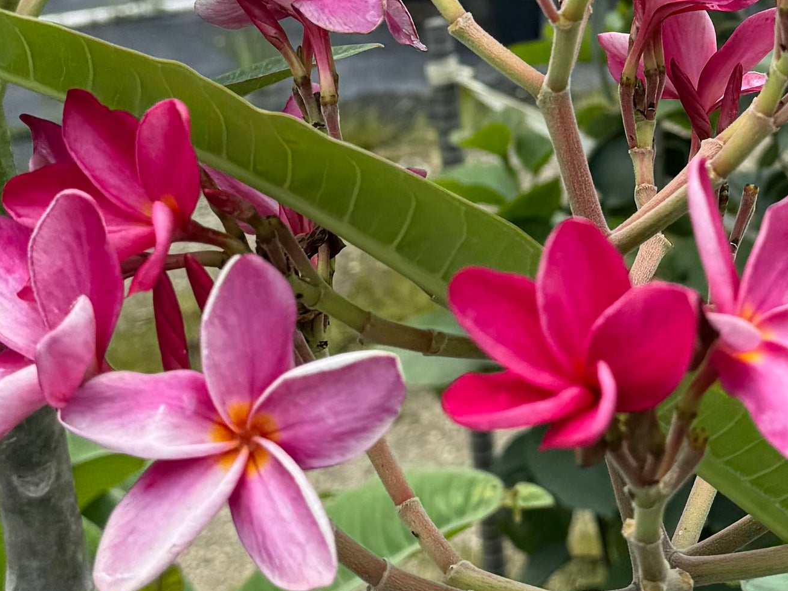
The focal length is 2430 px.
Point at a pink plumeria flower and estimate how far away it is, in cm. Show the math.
Location: (235, 439)
Endpoints: (96, 587), (362, 349)
Size in pixels = sqrt((362 - 96)**2 + (587 - 349)**2) = 357 px
Actual size ~ 7.9 cm
Distance = focal length * actual size / size in pixels = 2430 * 7.9 / 357 = 53.8 cm
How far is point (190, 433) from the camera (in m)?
0.541
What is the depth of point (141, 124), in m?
0.560
